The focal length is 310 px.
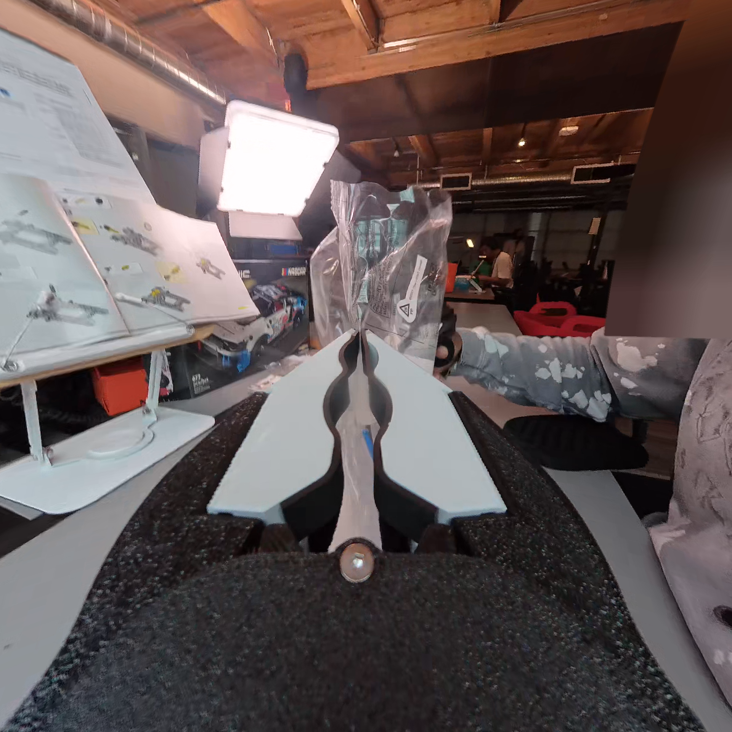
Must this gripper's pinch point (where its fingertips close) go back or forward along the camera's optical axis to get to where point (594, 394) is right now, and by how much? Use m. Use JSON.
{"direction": "forward", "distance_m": 0.301}

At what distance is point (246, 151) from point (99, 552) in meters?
0.655

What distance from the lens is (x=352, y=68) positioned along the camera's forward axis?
349.5 cm

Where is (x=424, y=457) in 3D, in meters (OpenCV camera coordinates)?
(0.014, 0.022, 0.075)

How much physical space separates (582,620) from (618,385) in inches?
19.30

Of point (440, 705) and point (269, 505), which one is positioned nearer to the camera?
point (440, 705)

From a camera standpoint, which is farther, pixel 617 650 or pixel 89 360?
pixel 89 360

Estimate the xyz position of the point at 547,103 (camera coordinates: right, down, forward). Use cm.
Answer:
(180.8, -261.7, 306.2)

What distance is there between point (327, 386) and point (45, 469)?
510mm

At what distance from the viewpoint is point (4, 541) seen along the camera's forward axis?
297mm

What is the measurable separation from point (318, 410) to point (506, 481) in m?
0.051

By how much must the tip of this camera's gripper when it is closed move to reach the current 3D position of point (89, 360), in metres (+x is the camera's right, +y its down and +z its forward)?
(-0.321, 0.008, 0.204)

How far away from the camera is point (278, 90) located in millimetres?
3842

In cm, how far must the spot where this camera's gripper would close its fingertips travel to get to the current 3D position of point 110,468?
43.6

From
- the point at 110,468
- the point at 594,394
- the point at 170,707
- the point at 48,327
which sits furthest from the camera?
the point at 594,394

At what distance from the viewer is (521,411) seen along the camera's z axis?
581 millimetres

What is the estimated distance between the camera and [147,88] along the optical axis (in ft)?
11.302

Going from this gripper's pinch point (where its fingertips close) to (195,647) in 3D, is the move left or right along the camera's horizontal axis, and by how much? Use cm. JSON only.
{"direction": "left", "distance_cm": 2.4}

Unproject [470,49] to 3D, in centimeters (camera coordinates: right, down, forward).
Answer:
(106.2, -321.0, 311.8)

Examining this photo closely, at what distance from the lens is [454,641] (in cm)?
4.3

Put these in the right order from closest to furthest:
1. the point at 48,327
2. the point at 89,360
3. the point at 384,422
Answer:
1. the point at 384,422
2. the point at 48,327
3. the point at 89,360

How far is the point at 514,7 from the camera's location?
2.922 m

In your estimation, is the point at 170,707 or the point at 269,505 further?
the point at 269,505

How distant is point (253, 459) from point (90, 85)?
4845 mm

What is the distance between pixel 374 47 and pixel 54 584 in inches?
187.03

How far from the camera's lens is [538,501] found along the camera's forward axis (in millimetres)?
66

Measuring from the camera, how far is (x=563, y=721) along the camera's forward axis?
3.7 centimetres
